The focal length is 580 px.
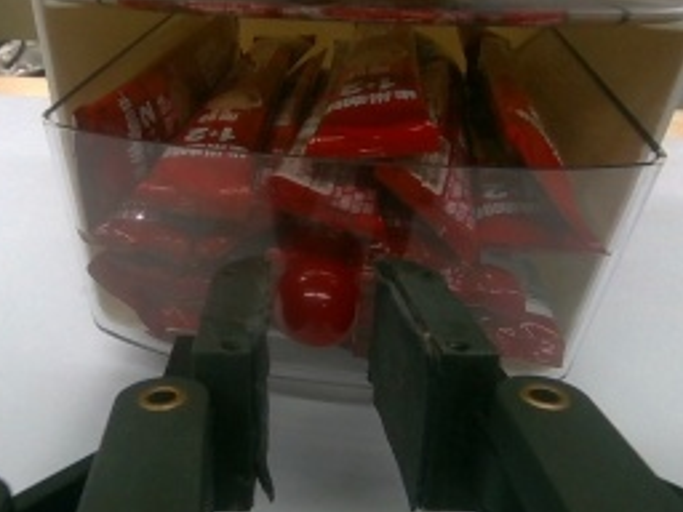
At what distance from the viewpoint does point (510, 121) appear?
128 millimetres

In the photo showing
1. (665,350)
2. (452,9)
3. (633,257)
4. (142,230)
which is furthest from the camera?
(633,257)

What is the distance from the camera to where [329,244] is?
3.95 inches

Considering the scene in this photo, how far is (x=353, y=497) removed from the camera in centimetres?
14.3

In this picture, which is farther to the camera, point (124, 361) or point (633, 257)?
point (633, 257)

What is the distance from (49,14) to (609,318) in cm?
18.8

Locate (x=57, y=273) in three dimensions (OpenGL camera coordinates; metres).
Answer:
(-0.104, -0.006, -0.201)

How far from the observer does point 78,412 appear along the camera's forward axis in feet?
0.504

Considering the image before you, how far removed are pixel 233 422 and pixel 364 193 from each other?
0.176 feet

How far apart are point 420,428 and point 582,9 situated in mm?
76

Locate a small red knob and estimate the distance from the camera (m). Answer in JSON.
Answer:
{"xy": [318, 302], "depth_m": 0.090}

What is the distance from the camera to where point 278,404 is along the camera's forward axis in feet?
0.535

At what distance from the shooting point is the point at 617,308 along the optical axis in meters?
0.210

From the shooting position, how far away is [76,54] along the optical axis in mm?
120

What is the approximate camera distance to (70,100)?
0.121 m

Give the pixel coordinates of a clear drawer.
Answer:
(105,198)

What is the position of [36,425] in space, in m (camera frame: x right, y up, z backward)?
(-0.084, -0.046, -0.149)

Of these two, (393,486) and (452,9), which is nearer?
(452,9)

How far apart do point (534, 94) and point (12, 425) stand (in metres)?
0.159
